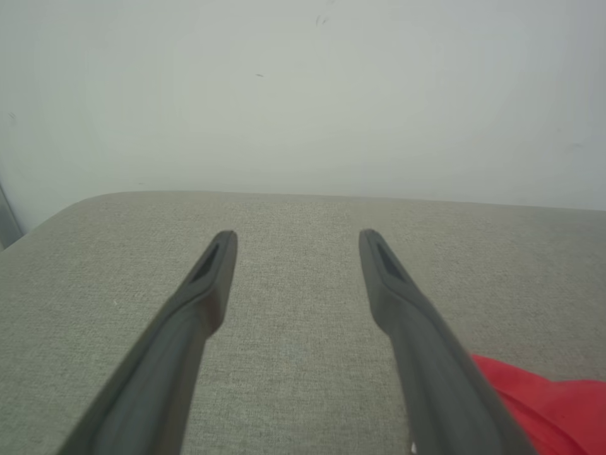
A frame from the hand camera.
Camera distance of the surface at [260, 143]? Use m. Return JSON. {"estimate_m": 0.625}
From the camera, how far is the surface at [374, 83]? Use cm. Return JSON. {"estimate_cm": 56.0}
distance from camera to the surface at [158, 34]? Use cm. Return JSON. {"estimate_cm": 53.0}
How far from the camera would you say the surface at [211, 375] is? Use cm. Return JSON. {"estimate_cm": 22.8}
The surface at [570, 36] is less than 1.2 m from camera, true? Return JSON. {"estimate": true}
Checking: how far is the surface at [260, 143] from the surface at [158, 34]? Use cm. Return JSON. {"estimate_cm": 25.7}
